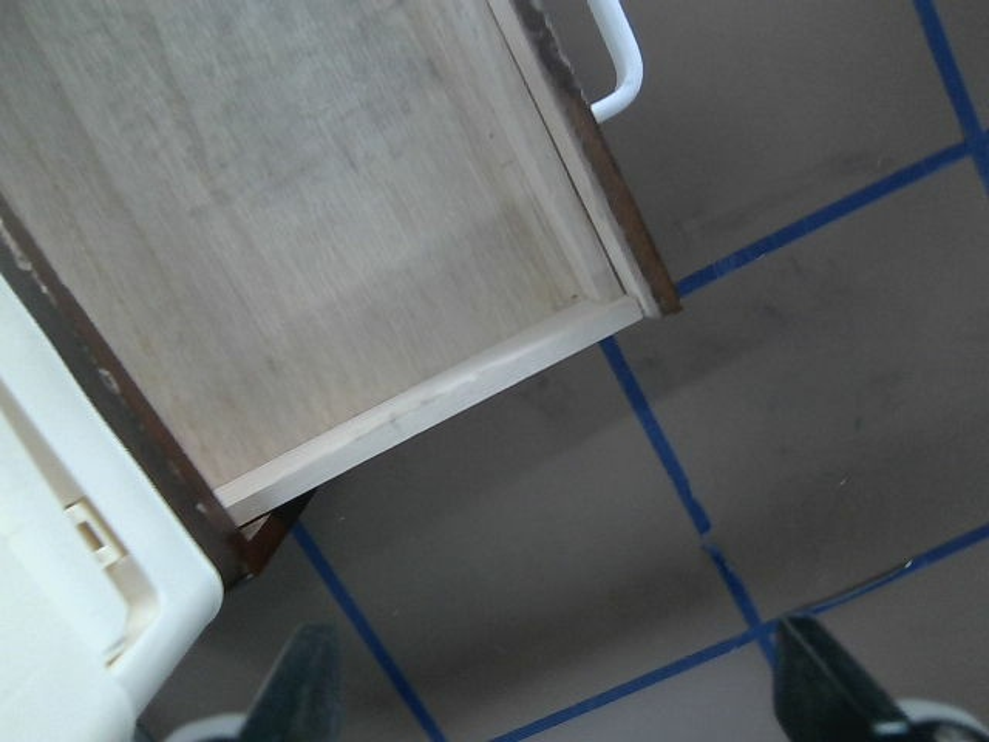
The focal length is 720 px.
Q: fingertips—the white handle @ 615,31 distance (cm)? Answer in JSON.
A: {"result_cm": 22.4}
